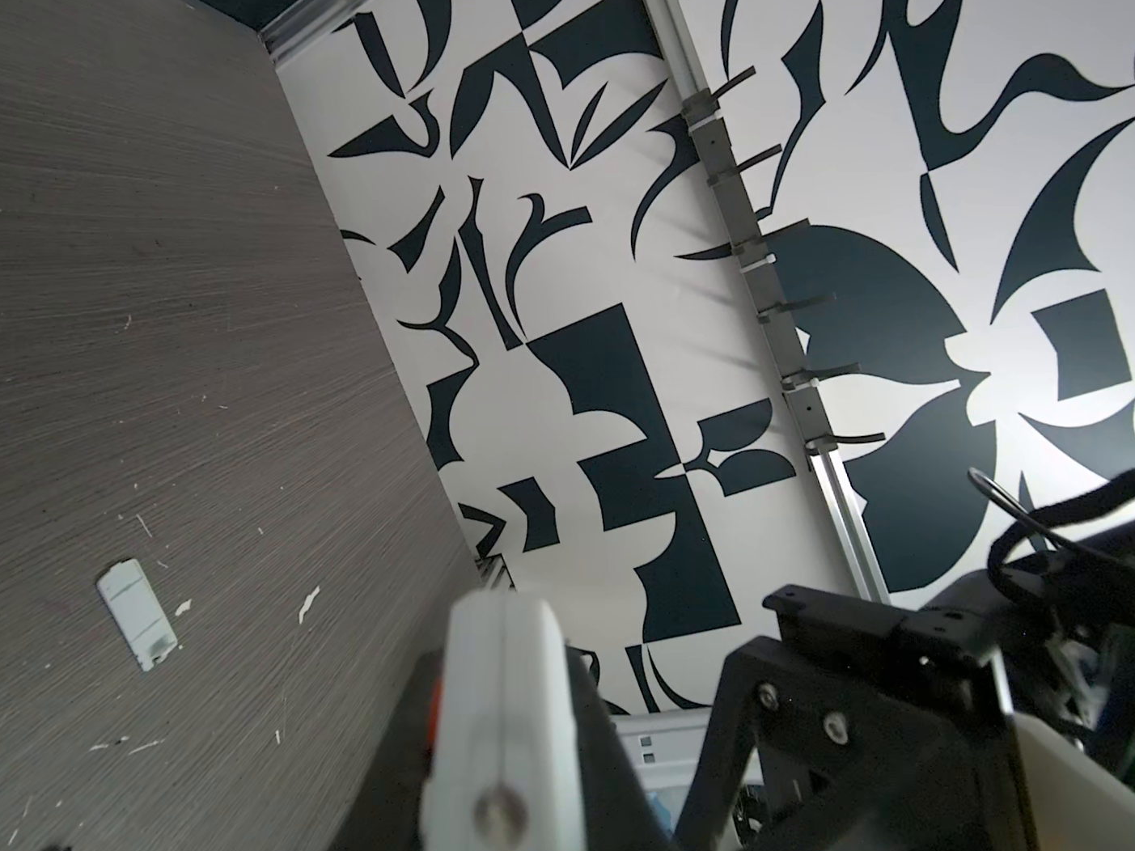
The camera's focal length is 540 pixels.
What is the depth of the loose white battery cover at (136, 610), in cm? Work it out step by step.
True size ≈ 6.5 cm
Endpoints: (112, 564), (164, 661)
Size in the image = √((164 - 112)² + (661 - 564)²) = 110 px
Depth = focal length · true size / size in the image = 540 · 6.5 / 110 = 31.9 cm
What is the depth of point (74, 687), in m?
0.29
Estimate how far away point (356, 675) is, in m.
0.47
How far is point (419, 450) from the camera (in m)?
0.70
